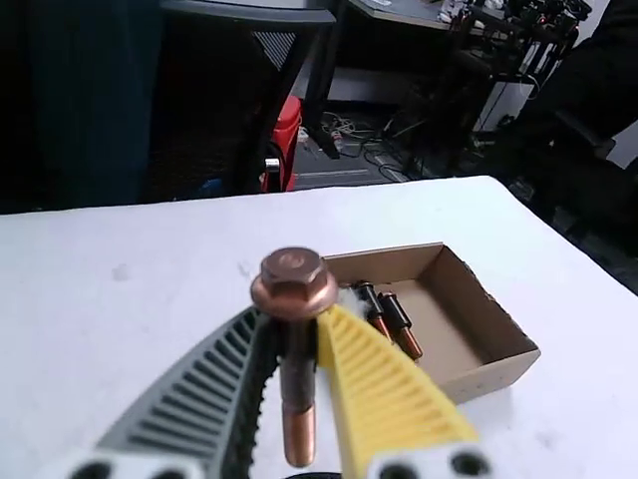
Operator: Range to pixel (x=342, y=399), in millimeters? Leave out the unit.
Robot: 93
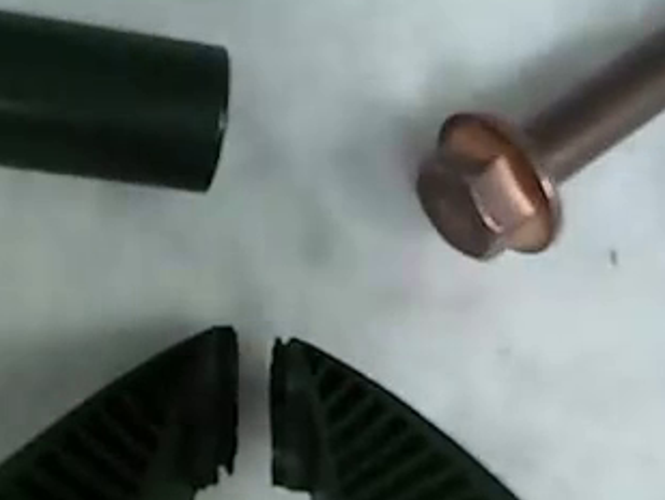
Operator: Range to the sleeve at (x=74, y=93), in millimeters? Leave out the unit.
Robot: 111
